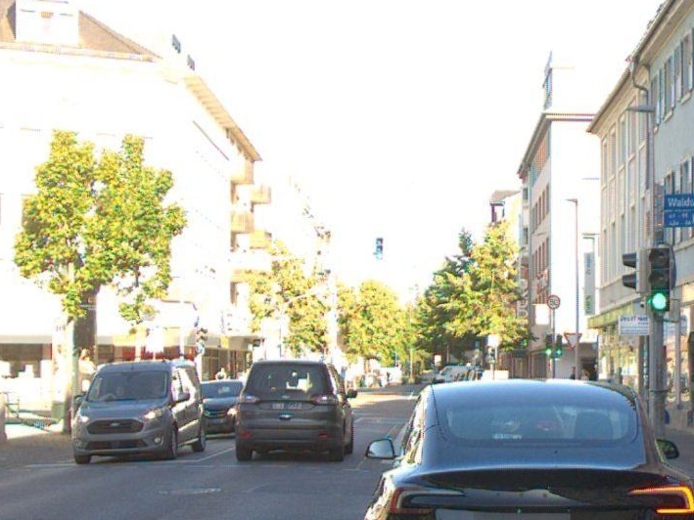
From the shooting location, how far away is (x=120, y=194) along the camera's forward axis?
133 feet

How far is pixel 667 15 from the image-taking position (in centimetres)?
4376

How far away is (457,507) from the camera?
7.46 meters

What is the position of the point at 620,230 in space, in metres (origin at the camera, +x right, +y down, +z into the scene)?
(10.11, -1.06, 58.04)

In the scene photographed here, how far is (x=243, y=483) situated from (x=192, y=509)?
14.1 feet

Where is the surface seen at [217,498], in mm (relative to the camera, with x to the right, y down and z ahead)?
(-1535, 2719, 19027)

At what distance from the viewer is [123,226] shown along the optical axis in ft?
133

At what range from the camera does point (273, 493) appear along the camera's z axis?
19.7 meters

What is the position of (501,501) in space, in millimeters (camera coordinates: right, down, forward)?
(725, 1082, 7346)

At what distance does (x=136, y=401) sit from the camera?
29.4 meters

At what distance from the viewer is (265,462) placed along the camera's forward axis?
2604 cm

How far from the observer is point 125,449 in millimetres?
28587

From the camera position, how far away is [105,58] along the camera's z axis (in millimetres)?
82087
